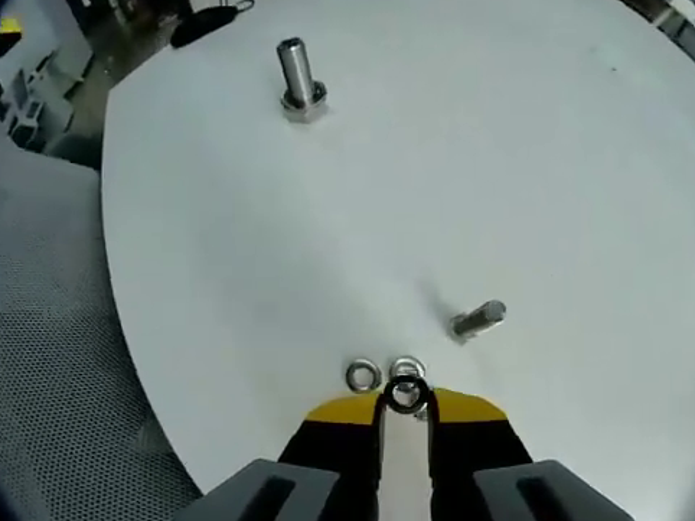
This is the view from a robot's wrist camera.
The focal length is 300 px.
How much distance separates the camera from the white table seen at (558,153)?
Answer: 7.2 inches
Camera distance of the larger bolt seen at (296,80)?
Answer: 7.2 inches
Which is nearer to the camera, would you say: the small threaded stud seen at (479,321) or pixel (398,145)?
Answer: the small threaded stud seen at (479,321)
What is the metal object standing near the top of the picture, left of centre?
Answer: A metal bolt
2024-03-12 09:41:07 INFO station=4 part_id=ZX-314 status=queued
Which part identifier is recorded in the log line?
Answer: ZX-314
Which of these two is further from the camera: the dark washer seen at (408,393), pixel (541,93)?
Answer: pixel (541,93)
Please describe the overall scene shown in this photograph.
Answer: A gripper with yellow and black fingers holds a dark ring above a white table with a curved edge. Metal fasteners and small rings lie on the table. A grey mesh surface and a cluttered room are visible beyond the table on the left.
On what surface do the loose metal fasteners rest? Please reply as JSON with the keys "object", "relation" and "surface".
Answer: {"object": "metal fasteners", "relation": "on", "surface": "white table"}
